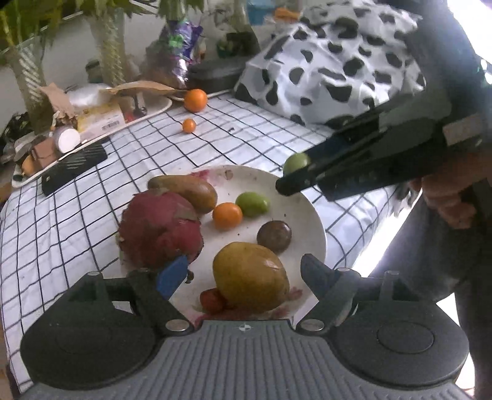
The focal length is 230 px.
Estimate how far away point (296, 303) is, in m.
0.17
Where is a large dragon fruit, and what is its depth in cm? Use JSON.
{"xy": [160, 229], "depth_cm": 16.2}
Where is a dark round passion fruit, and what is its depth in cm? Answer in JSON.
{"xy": [274, 235], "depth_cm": 21.5}
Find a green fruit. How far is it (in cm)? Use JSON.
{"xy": [252, 204], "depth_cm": 24.4}
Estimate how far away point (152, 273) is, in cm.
9.8
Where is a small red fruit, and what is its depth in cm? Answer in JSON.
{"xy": [212, 300], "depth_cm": 17.5}
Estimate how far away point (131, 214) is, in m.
0.17
